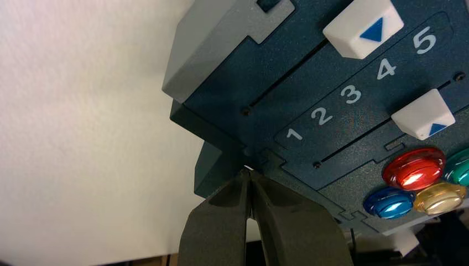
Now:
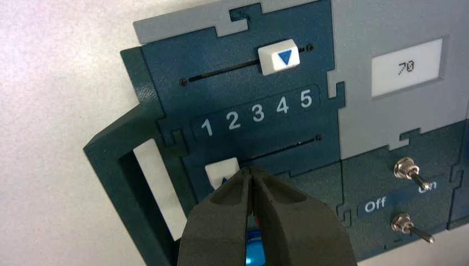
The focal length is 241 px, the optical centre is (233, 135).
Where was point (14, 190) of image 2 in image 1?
[40, 70]
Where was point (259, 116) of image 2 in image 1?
moved
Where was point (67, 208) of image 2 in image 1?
[108, 97]
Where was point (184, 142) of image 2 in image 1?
moved
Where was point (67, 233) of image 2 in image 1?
[113, 127]
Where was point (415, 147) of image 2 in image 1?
out of view
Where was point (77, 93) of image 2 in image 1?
out of view
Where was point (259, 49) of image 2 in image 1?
moved
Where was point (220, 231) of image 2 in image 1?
on the gripper
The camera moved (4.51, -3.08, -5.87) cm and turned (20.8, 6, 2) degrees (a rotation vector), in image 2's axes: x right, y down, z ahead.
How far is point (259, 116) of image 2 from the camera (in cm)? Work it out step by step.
Match in image 1: it moved, so can't triangulate
Depth ≈ 14.0 cm
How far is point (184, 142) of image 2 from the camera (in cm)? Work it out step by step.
Match in image 1: it moved, so can't triangulate
Depth ≈ 13.6 cm
